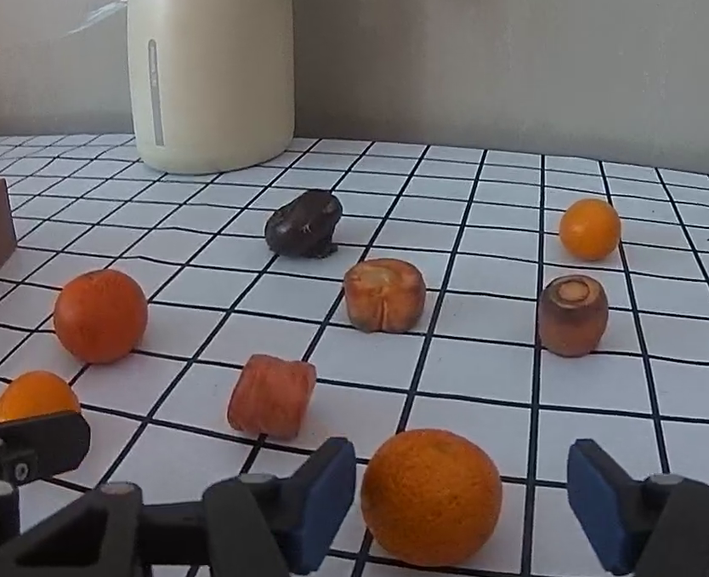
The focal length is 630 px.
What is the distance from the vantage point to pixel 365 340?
0.270m

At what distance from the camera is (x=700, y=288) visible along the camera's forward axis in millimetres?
298

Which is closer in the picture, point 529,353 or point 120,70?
point 529,353

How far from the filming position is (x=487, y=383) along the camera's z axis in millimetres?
241

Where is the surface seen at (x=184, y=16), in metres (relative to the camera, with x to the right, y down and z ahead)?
(-0.126, -0.189, 0.409)

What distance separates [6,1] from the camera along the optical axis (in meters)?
0.601

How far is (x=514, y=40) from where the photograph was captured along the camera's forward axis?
1.596ft

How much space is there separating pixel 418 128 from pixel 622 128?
0.582ft

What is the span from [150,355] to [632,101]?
427 millimetres

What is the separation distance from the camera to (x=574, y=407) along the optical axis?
22.4cm

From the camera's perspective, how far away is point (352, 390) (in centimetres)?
24.2

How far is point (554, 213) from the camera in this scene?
15.24 inches

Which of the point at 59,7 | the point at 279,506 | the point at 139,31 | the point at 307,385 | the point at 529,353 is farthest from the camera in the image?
the point at 59,7

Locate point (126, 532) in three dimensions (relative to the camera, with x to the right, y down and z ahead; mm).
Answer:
(-32, 32, 78)

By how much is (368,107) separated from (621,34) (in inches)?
8.96

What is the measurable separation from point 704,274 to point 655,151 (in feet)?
0.724

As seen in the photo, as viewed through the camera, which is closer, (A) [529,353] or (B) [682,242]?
(A) [529,353]

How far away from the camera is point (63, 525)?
0.261 feet

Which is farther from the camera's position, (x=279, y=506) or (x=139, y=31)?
(x=139, y=31)

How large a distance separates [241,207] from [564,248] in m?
0.206

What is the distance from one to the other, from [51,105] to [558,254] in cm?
58.4

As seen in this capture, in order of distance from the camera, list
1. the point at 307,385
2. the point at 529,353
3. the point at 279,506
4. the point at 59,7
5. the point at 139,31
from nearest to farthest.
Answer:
the point at 279,506 → the point at 307,385 → the point at 529,353 → the point at 139,31 → the point at 59,7

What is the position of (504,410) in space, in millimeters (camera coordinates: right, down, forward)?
(54, 45, 226)
